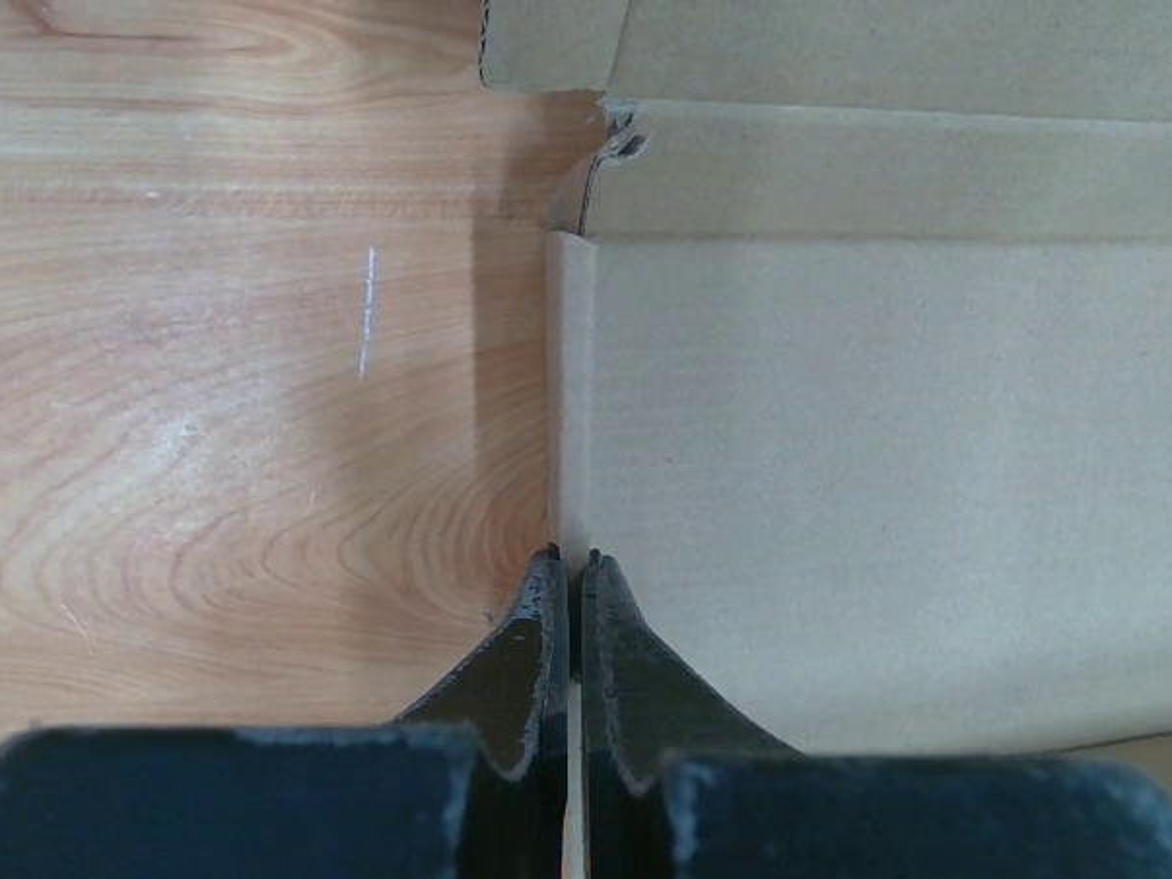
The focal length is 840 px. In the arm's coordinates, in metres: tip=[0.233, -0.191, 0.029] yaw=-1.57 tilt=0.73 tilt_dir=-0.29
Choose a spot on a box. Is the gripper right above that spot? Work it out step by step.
Box: pixel (974, 281)
Going straight down, the gripper lands at: (553, 541)
Error right in the picture ~ 0.091 m
Error up in the picture ~ 0.053 m
Picture right, in the arm's axes = (cos(yaw), sin(yaw)) = (cos(-1.57), sin(-1.57)) = (0.001, -1.000)
Picture up, in the arm's axes = (-sin(yaw), cos(yaw)) = (1.000, 0.001)
Move = error right * picture right + error up * picture up = 0.091 * (0.001, -1.000) + 0.053 * (1.000, 0.001) = (0.053, -0.091) m
New position = tip + move = (0.233, -0.191) + (0.053, -0.091) = (0.286, -0.282) m
Distance to move = sqrt(0.053**2 + (-0.091)**2) = 0.105 m
Lined up (within 0.02 m)? 0.105 >= 0.02, so no
